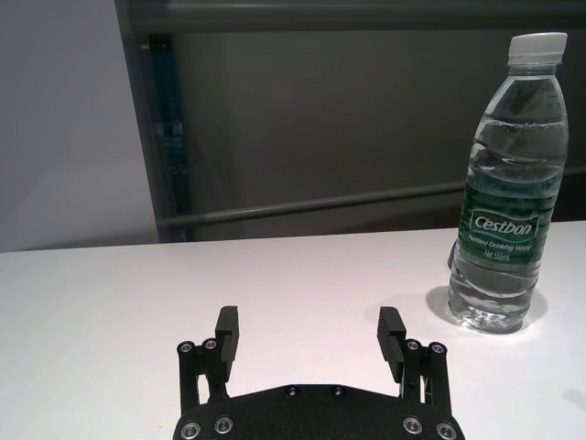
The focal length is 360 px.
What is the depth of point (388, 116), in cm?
81.6
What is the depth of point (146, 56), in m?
0.62
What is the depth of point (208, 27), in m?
0.55
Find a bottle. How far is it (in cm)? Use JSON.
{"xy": [509, 211], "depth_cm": 24.2}
